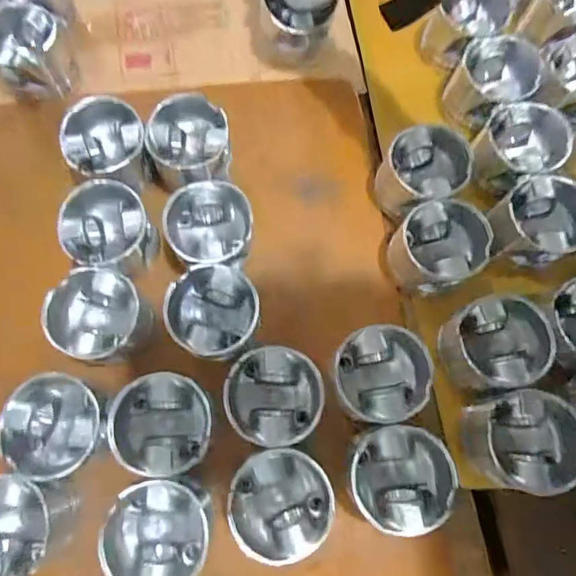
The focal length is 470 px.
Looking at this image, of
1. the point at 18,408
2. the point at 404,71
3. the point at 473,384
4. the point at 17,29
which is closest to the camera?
the point at 18,408

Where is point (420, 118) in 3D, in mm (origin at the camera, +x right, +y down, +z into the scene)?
(199, -254, 701)

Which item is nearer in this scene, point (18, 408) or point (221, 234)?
point (18, 408)

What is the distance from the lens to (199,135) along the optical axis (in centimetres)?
52.4

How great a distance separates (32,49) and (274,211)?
0.341 m

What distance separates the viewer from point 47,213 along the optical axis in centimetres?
61.0

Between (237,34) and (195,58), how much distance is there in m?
0.070

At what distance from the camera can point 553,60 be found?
523mm

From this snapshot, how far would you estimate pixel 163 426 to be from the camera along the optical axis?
0.447 meters

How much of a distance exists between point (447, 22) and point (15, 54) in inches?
19.61

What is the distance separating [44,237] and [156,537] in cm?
40.9

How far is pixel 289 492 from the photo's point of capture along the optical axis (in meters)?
0.432

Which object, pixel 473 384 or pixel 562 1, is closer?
pixel 473 384

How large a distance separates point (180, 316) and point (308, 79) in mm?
335

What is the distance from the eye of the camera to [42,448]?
1.413 ft

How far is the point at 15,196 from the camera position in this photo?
1.894 ft

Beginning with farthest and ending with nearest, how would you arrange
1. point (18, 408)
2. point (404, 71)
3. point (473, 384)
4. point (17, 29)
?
point (404, 71) → point (17, 29) → point (473, 384) → point (18, 408)

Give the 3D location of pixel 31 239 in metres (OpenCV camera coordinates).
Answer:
(-0.338, -0.064, 0.611)

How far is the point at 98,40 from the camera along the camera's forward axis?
573mm

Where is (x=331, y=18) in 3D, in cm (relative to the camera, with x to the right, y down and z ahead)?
(4.8, -30.1, 51.6)

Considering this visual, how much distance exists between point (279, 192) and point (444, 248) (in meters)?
0.209

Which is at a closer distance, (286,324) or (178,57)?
(286,324)

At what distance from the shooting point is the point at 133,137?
19.00 inches
